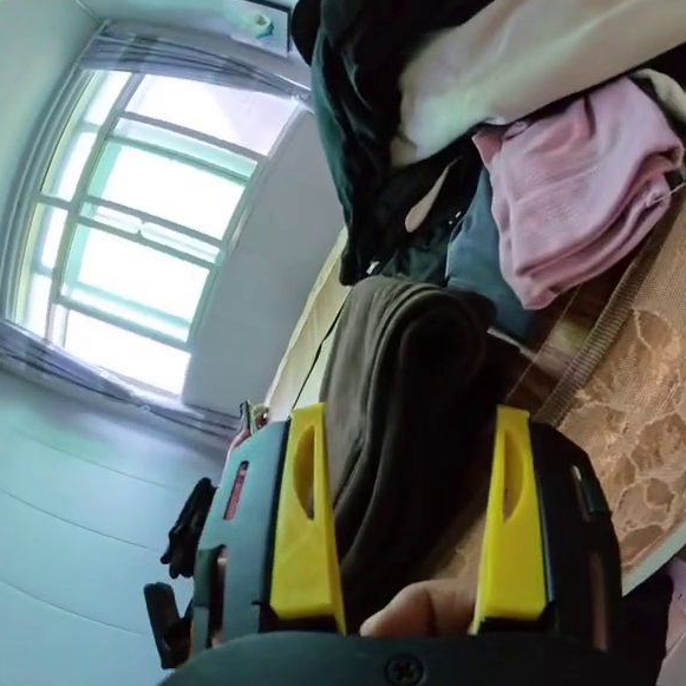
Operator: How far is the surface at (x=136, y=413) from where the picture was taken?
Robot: 288.3 cm
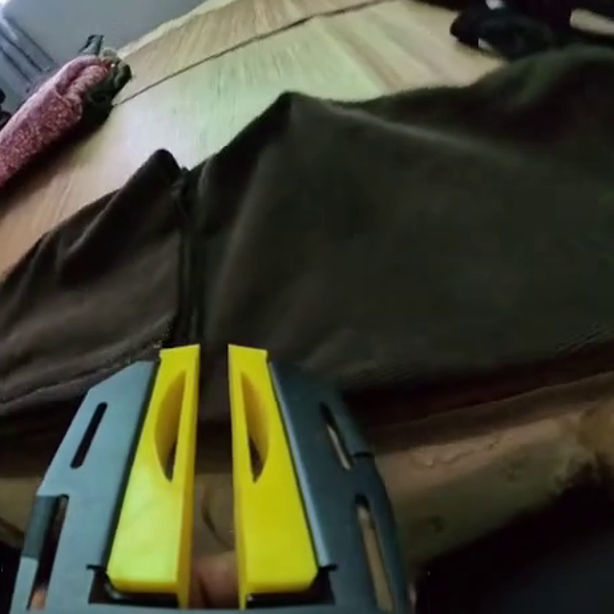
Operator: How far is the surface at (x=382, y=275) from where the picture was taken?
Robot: 25.2 cm
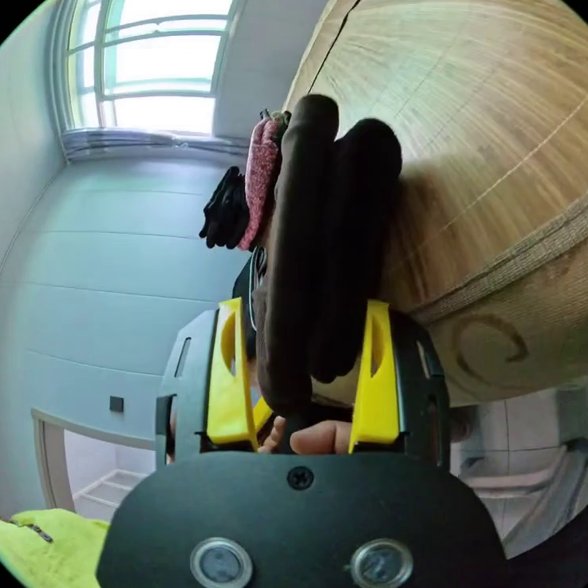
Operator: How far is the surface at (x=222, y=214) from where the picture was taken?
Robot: 100.9 cm
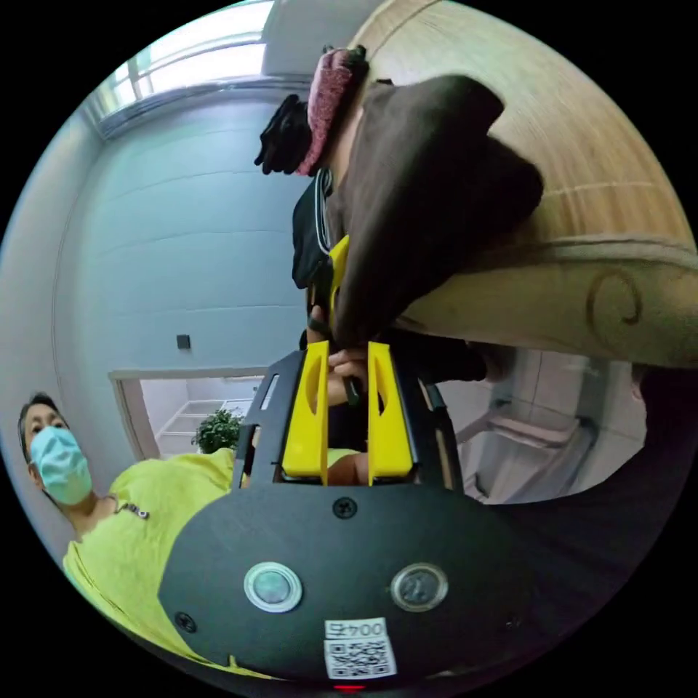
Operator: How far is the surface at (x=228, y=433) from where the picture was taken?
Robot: 212.5 cm
